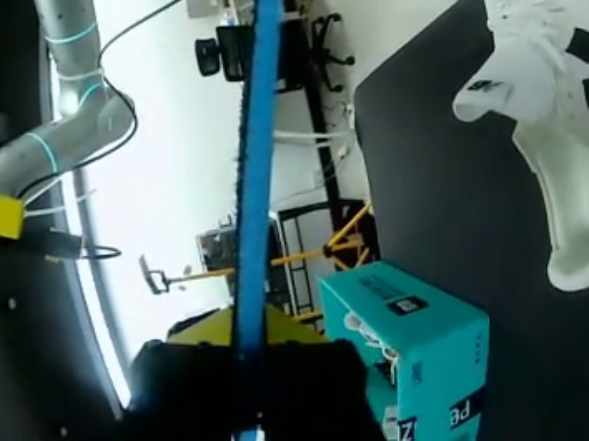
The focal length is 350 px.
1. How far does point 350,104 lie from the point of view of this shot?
2676 millimetres
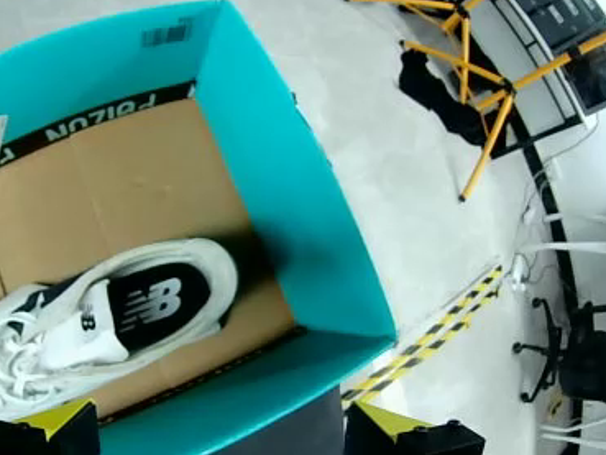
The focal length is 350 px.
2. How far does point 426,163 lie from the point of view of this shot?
1668 millimetres
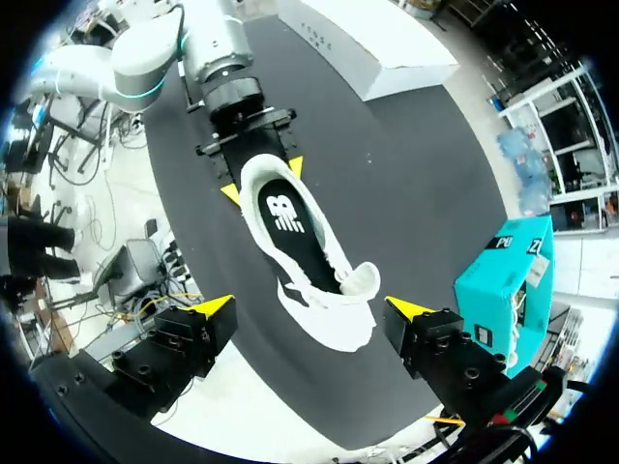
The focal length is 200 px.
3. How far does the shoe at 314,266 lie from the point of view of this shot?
272 millimetres
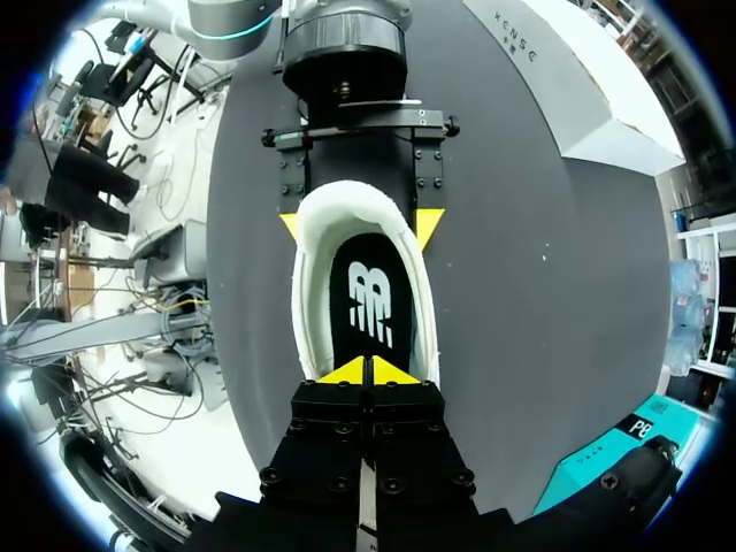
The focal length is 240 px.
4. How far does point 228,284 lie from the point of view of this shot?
220 millimetres
